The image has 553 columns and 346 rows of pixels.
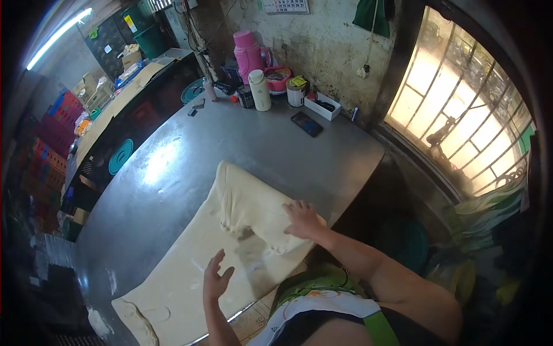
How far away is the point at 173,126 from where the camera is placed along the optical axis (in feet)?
3.241

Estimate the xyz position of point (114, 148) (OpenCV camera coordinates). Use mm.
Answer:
(-1864, -320, 1468)

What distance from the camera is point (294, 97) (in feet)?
2.856

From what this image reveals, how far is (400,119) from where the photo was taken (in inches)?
51.33

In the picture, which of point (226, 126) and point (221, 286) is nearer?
point (221, 286)

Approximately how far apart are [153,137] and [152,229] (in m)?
0.614

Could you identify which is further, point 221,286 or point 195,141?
point 195,141

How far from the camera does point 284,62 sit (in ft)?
2.839

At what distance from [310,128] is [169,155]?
0.782 m

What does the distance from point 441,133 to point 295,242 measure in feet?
3.087

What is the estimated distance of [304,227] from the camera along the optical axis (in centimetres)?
51.5

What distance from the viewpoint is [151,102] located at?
5.012 feet

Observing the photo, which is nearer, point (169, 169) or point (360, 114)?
point (360, 114)

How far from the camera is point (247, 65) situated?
0.840 m

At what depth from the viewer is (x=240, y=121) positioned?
947 millimetres

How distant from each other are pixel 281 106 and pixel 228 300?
3.219 feet

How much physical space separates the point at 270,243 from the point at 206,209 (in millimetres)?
302

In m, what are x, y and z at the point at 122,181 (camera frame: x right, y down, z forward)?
(-0.972, 0.036, 0.858)

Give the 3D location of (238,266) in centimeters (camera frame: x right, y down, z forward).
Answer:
(-12.2, 33.9, 59.4)

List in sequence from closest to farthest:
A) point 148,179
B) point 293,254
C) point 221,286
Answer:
1. point 221,286
2. point 293,254
3. point 148,179

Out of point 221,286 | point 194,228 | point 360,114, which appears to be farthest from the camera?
point 360,114

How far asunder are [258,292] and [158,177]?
2.555ft

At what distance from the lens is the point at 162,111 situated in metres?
1.659
